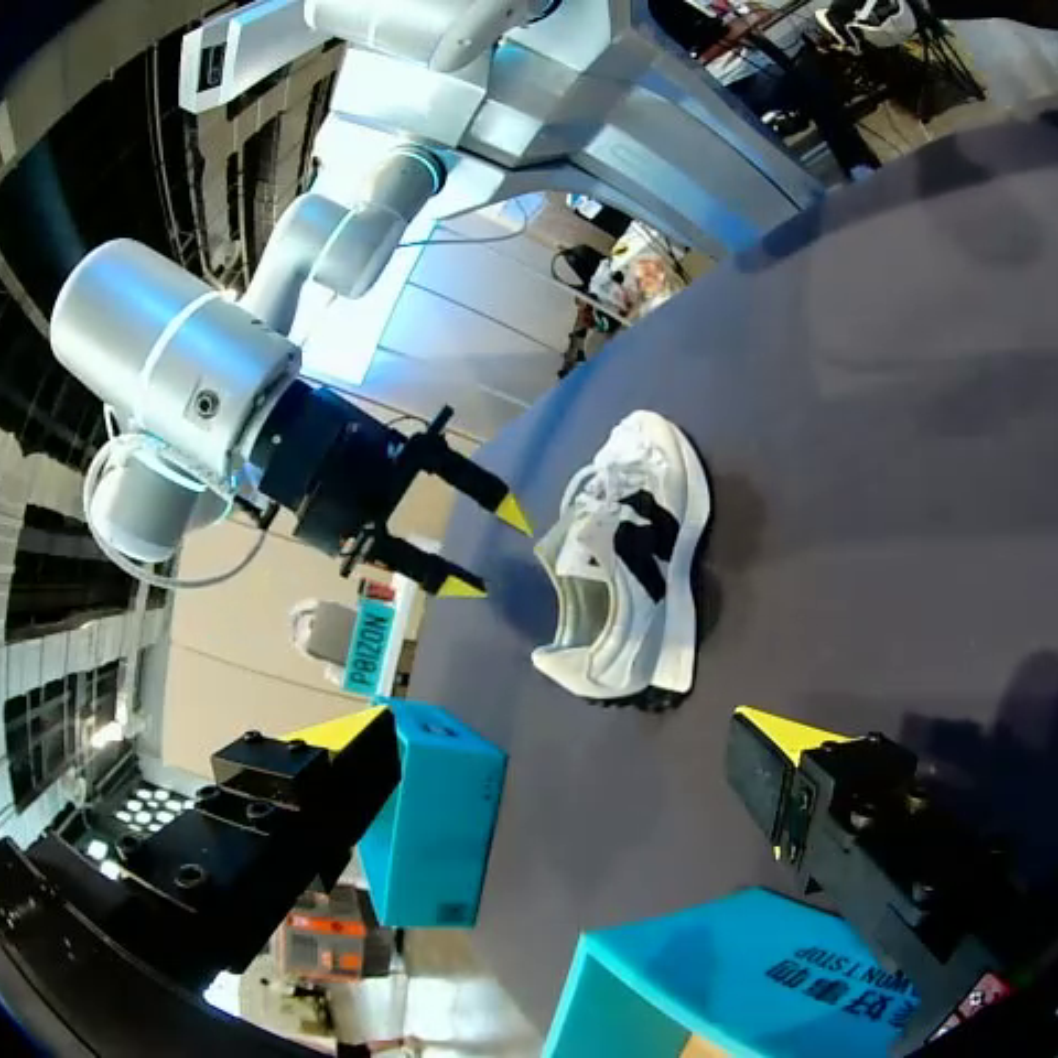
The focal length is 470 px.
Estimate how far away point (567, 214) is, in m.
2.559
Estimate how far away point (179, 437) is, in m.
0.201
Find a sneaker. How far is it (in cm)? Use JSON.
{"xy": [624, 565], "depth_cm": 36.1}
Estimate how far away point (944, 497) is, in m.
0.216
